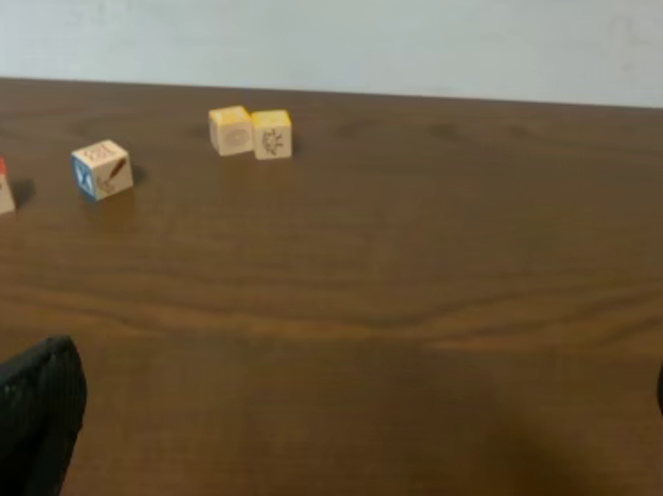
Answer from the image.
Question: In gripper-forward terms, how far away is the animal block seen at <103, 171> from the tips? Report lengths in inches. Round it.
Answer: 12 in

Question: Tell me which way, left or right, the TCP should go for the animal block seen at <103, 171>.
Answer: left

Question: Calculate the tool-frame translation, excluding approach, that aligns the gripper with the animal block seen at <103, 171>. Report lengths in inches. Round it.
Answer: left 7 in; down 4 in

